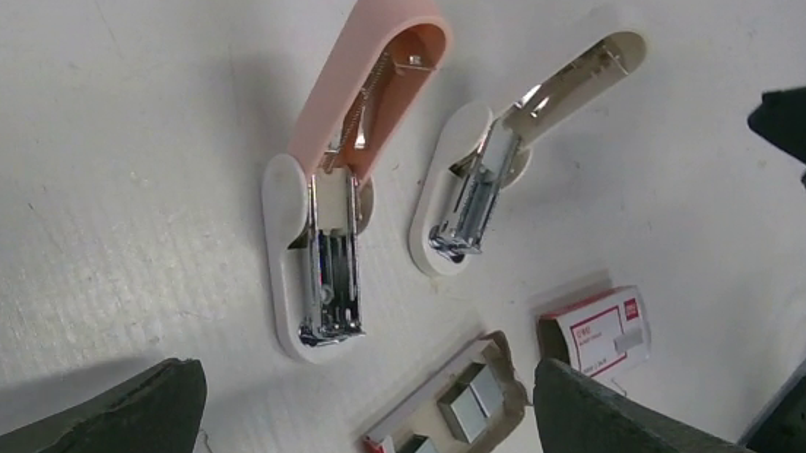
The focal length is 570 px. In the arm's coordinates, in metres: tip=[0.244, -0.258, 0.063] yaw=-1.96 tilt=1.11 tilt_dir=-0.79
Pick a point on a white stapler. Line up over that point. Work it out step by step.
White stapler: pixel (511, 151)
Where the gripper would land: (281, 368)
Offset right in the image ≈ 0.082 m
Offset up in the image ≈ 0.082 m
Image right, in the arm's axes = (cos(yaw), sin(yaw)) = (cos(-1.96), sin(-1.96)) = (-0.379, -0.925)
Image up, in the arm's axes = (-sin(yaw), cos(yaw)) = (0.925, -0.379)
Move = offset right × image right + offset up × image up = 0.082 × (-0.379, -0.925) + 0.082 × (0.925, -0.379) = (0.045, -0.107) m
Target = tip + move = (0.244, -0.258) + (0.045, -0.107) = (0.289, -0.365) m
Length of the move = √(0.045² + (-0.107)²) = 0.116 m
Lined up before the move (within 0.02 m)? 0.116 ≥ 0.02, so no
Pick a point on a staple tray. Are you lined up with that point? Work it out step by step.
Staple tray: pixel (448, 425)
Where the gripper would land: (281, 368)
Offset right in the image ≈ 0.070 m
Offset up in the image ≈ -0.022 m
Image right, in the arm's axes = (cos(yaw), sin(yaw)) = (cos(-1.96), sin(-1.96)) = (-0.379, -0.925)
Image up, in the arm's axes = (-sin(yaw), cos(yaw)) = (0.925, -0.379)
Move = offset right × image right + offset up × image up = 0.070 × (-0.379, -0.925) + (-0.022) × (0.925, -0.379) = (-0.047, -0.056) m
Target = tip + move = (0.244, -0.258) + (-0.047, -0.056) = (0.197, -0.314) m
Length of the move = √((-0.047)² + (-0.056)²) = 0.073 m
Lined up (within 0.02 m)? 0.073 ≥ 0.02, so no
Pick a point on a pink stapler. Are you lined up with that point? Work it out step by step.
Pink stapler: pixel (335, 180)
Where the gripper would land: (281, 368)
Offset right in the image ≈ 0.004 m
Offset up in the image ≈ 0.057 m
Image right, in the arm's axes = (cos(yaw), sin(yaw)) = (cos(-1.96), sin(-1.96)) = (-0.379, -0.925)
Image up, in the arm's axes = (-sin(yaw), cos(yaw)) = (0.925, -0.379)
Move = offset right × image right + offset up × image up = 0.004 × (-0.379, -0.925) + 0.057 × (0.925, -0.379) = (0.051, -0.025) m
Target = tip + move = (0.244, -0.258) + (0.051, -0.025) = (0.295, -0.283) m
Length of the move = √(0.051² + (-0.025)²) = 0.057 m
Lined up (within 0.02 m)? 0.057 ≥ 0.02, so no
